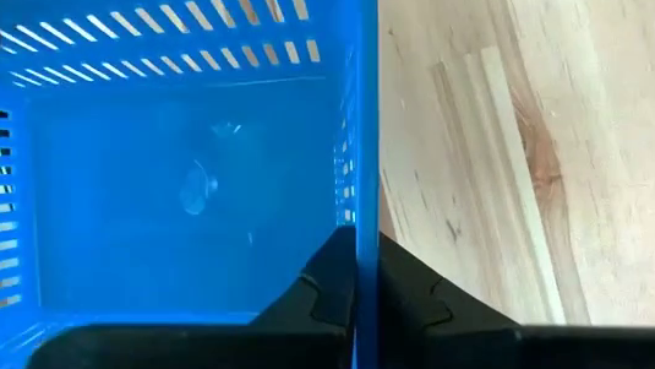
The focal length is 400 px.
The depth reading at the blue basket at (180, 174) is 19.3 cm.
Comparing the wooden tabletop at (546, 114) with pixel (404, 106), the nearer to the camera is the wooden tabletop at (546, 114).
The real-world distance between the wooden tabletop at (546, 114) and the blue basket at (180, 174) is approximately 19.9 cm.
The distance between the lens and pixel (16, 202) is 19.9 cm.
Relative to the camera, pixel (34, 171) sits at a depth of 20.5 cm.
